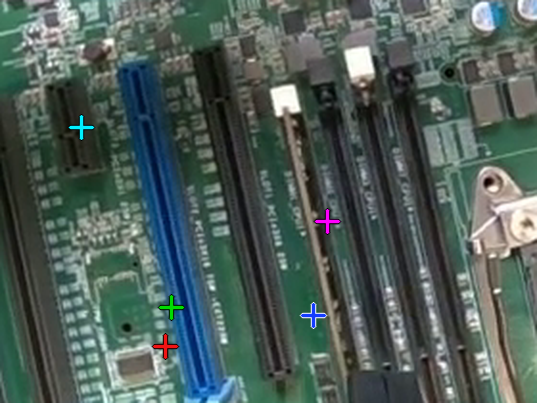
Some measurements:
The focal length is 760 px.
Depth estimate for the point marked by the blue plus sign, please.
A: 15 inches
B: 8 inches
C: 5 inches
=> B
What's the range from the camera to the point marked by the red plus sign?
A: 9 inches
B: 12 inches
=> A
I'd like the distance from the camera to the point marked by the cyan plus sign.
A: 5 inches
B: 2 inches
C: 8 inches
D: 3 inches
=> C
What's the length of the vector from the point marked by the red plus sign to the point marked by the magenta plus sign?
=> 2 inches
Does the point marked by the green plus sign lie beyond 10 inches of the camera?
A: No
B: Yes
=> A
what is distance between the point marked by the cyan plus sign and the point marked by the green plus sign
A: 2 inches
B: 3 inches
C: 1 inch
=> A
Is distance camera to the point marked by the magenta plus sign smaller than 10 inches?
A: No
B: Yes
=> B
